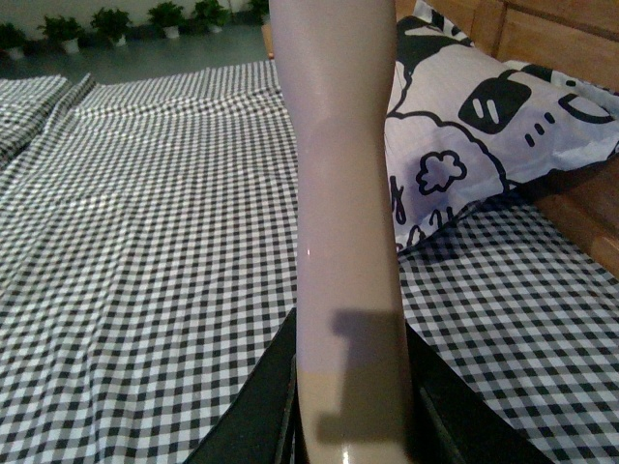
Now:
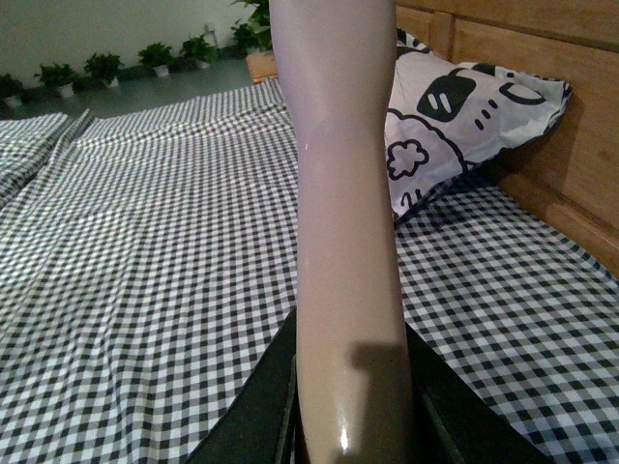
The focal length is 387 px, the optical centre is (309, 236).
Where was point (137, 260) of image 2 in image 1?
[130, 259]
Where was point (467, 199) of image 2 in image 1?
[501, 219]
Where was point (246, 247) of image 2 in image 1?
[251, 255]
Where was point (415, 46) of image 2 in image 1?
[454, 36]
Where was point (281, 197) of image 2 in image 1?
[293, 197]
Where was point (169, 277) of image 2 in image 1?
[164, 284]
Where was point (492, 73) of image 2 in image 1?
[548, 79]
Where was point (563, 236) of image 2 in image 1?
[610, 275]
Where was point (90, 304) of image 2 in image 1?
[75, 309]
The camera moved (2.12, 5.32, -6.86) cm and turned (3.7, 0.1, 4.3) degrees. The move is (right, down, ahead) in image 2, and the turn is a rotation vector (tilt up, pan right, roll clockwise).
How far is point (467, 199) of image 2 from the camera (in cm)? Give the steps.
Same point in image 1: (501, 219)
Lens distortion: small
Corrected for the turn = (501, 219) rotated by (-3.7, -0.1, -4.3) degrees = (499, 230)
Disparity in x = 499 − 467 = 32 px
Pixels from centre = 499 − 309 = 190 px
Depth = (focal length × move right − pixels from centre × move ahead) / disparity = (387 × 2.12 − 190 × (-6.86)) / 32 = (820.44 − (-1303.4)) / 32 = 2123.84 / 32 = 66.4 cm
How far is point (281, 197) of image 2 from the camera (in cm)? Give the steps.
Same point in image 1: (293, 197)
Lens distortion: small
Corrected for the turn = (293, 197) rotated by (-3.7, -0.1, -4.3) degrees = (290, 223)
Disparity in y = 223 − 197 = 26 px
Pixels from centre = 223 − 236 = -13 px
Depth = (focal length × move down − pixels from centre × move ahead) / disparity = (387 × 5.32 − (-13) × (-6.86)) / 26 = (2058.84 − 89.18) / 26 = 1969.66 / 26 = 75.8 cm
